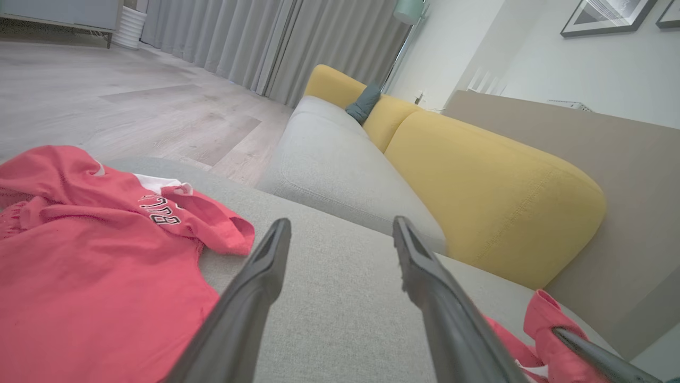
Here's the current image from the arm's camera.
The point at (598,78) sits 3.7 ft from the camera.
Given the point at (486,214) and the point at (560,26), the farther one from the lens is the point at (560,26).
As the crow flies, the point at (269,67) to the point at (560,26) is 9.7 ft.
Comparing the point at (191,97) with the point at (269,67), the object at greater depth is the point at (269,67).
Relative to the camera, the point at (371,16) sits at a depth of 10.5 ft.
